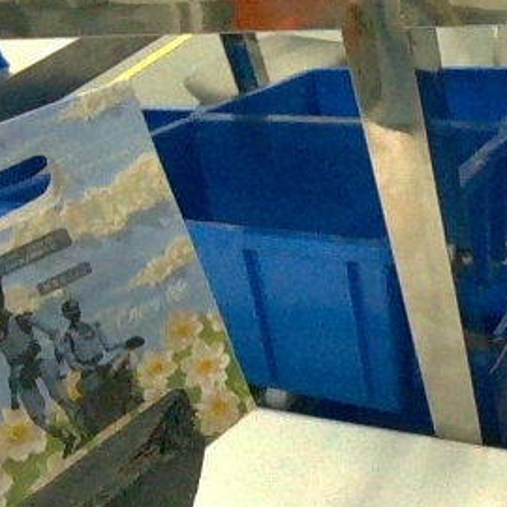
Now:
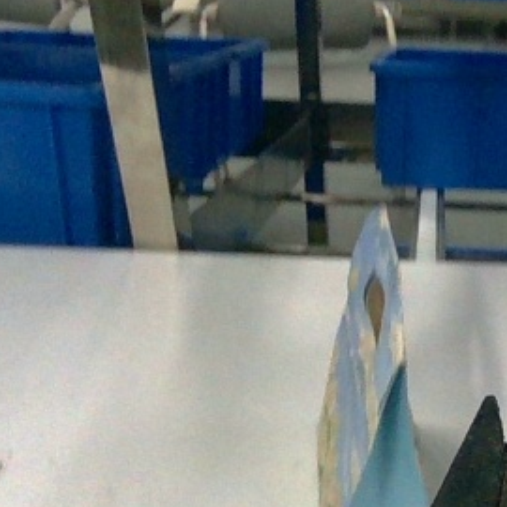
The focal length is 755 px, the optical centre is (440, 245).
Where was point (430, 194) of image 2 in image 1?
out of view
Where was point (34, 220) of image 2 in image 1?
[334, 364]
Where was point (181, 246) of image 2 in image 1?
[483, 433]
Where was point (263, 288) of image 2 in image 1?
out of view
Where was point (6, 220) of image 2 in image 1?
[308, 361]
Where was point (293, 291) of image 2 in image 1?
out of view
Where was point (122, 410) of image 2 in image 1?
out of view
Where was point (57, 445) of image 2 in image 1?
out of view
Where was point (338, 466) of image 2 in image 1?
out of view
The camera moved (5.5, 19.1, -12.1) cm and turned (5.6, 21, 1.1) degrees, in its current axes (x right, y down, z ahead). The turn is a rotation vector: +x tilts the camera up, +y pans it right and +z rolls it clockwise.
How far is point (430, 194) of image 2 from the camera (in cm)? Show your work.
In image 1: out of view, so can't triangulate
Estimated depth ≈ 102.2 cm
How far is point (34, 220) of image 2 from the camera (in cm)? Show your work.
In image 1: (334, 364)
Lens distortion: small
Corrected for the turn = (334, 364) rotated by (-5.6, -21, -1.1) degrees = (19, 469)
Disparity in y = 469 - 220 = 249 px
Pixels from centre = 469 - 245 = 224 px
Depth = (focal length × move down - pixels from centre × move ahead) / disparity = (755 × 19.1 - 224 × (-12.1)) / 249 = (14420.5 - (-2710.4)) / 249 = 17130.9 / 249 = 68.8 cm
